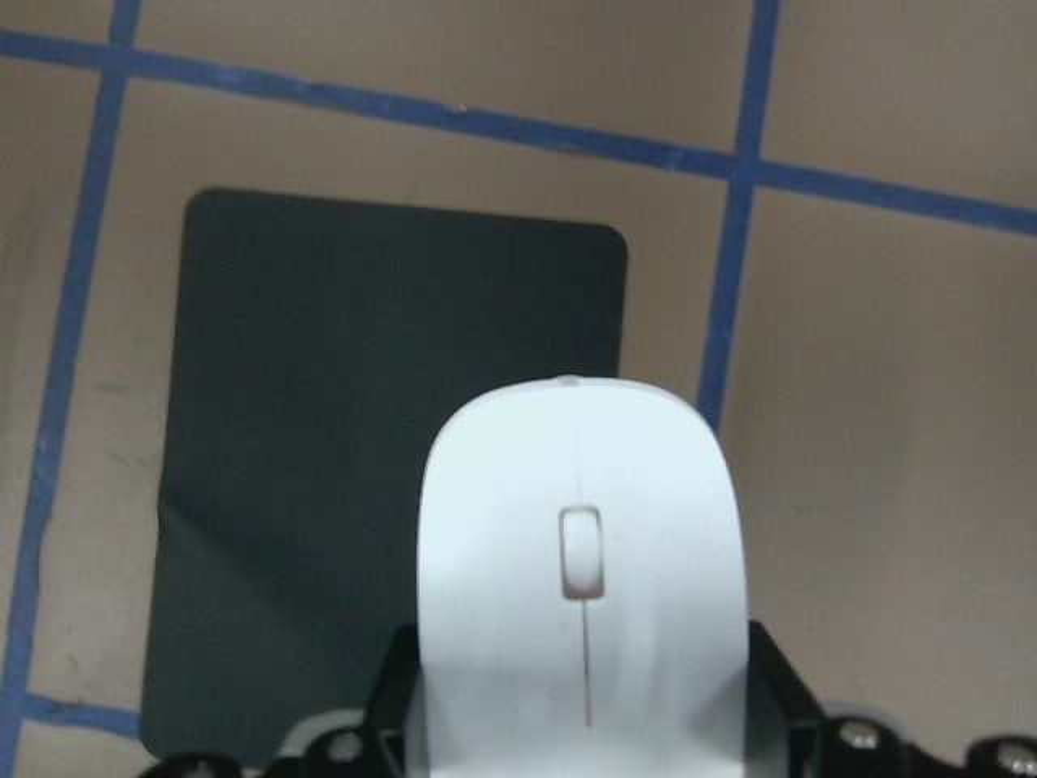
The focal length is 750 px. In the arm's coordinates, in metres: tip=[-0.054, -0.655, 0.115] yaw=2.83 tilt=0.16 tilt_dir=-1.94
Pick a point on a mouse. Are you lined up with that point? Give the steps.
Mouse: at (582, 550)
Spot straight below the gripper: (579, 665)
Error right in the image ≈ -0.001 m
Error up in the image ≈ 0.028 m
Image right, in the arm's axes = (cos(yaw), sin(yaw)) = (cos(2.83), sin(2.83)) = (-0.952, 0.307)
Image up, in the arm's axes = (-sin(yaw), cos(yaw)) = (-0.307, -0.952)
Move = error right · image right + error up · image up = -0.001 · (-0.952, 0.307) + 0.028 · (-0.307, -0.952) = (-0.008, -0.027) m
New position = tip + move = (-0.054, -0.655) + (-0.008, -0.027) = (-0.062, -0.682) m
Length of the move = √((-0.008)² + (-0.027)²) = 0.028 m
Lined up (within 0.02 m)? 0.028 ≥ 0.02, so no
